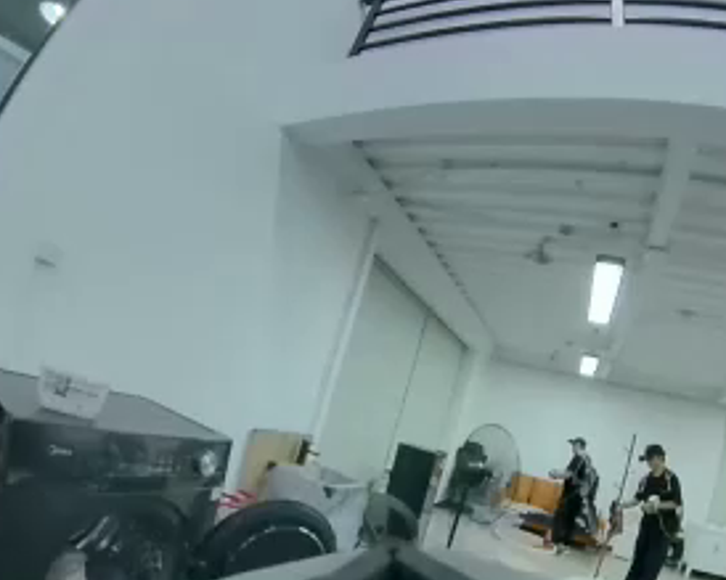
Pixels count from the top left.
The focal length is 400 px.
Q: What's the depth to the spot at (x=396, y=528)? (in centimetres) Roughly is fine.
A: Roughly 269 centimetres.
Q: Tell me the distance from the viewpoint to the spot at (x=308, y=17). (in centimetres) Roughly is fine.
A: About 221 centimetres from the camera.
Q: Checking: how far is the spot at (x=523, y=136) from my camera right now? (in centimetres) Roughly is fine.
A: About 203 centimetres.
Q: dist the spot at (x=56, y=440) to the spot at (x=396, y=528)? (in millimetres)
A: Roughly 2713 millimetres in a straight line.
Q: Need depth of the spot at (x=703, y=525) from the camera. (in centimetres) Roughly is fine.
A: Close to 388 centimetres.
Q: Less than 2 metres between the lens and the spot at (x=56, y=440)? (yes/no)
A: yes
